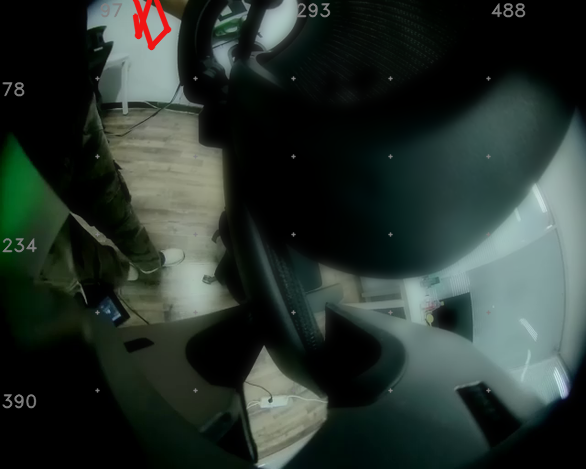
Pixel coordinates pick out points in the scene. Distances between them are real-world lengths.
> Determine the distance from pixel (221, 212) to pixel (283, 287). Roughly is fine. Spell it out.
One hundred nineteen centimetres
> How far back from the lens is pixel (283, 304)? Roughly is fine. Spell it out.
Eight centimetres
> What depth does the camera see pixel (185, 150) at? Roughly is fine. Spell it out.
One hundred five centimetres
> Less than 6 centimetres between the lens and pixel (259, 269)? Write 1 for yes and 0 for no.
0
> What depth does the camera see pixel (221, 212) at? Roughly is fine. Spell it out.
One hundred eight centimetres
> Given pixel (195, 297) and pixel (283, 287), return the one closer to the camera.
Pixel (283, 287)
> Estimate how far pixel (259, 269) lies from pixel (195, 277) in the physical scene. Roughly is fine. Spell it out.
One hundred two centimetres
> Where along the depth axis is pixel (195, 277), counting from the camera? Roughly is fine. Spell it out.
Eighty-one centimetres
